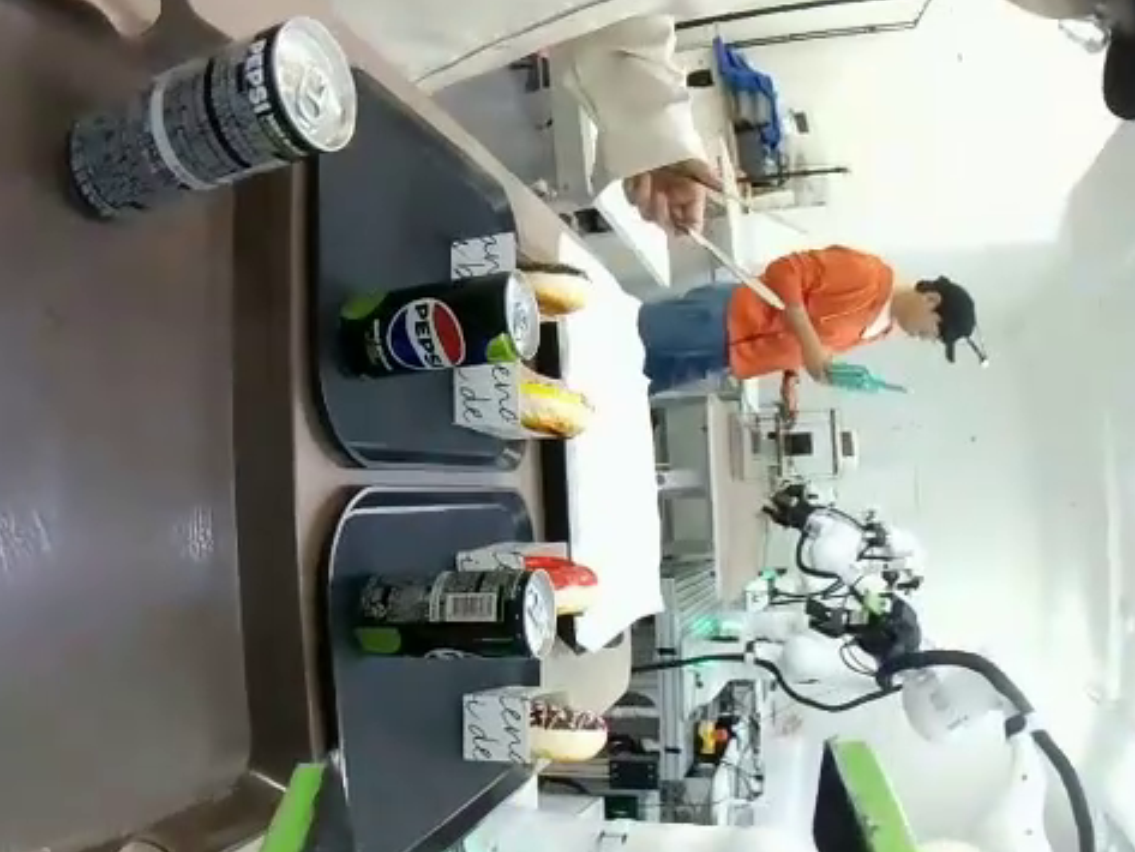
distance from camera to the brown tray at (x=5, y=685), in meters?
0.274
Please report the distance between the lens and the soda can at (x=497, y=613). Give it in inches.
19.3
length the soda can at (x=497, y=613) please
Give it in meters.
0.118
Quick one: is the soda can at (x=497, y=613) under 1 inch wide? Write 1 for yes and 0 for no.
0
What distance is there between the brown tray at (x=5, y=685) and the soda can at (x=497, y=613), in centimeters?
27.8
